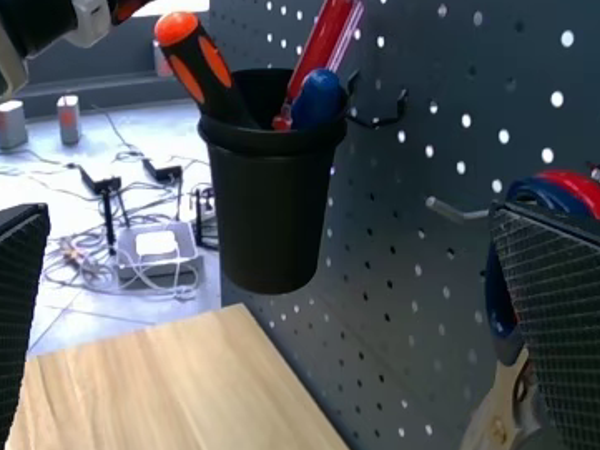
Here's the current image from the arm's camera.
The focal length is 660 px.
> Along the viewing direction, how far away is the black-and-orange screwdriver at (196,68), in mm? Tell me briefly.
The black-and-orange screwdriver at (196,68) lies at roughly 300mm from the camera.
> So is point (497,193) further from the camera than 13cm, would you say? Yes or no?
Yes.
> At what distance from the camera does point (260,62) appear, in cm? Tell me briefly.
The camera is separated from point (260,62) by 49.9cm.
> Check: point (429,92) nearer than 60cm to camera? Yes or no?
Yes.
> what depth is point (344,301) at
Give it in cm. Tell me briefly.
The distance from the camera to point (344,301) is 45.7cm.
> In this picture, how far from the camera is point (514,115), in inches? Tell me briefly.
Point (514,115) has a depth from the camera of 10.9in.
